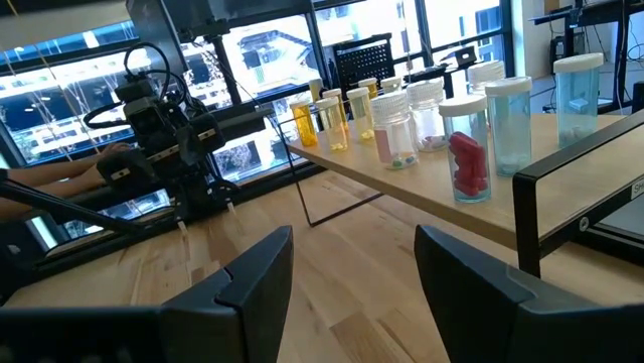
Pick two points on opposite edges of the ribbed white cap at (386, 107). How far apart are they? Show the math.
Real size ≈ 2.8 cm
Opposite edges: (373, 111), (407, 103)
Size in pixels = √((407 − 373)² + (111 − 103)²) = 35 px
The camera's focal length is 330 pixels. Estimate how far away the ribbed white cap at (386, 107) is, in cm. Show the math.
Distance from the camera = focal length × real size ÷ size in pixels = 330 × 2.8 ÷ 35 = 26.4 cm
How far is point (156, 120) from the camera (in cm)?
54.2
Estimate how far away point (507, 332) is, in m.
0.061
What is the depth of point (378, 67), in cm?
245.1
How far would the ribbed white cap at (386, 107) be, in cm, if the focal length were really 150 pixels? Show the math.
Distance from the camera = focal length × real size ÷ size in pixels = 150 × 2.8 ÷ 35 = 12.0 cm
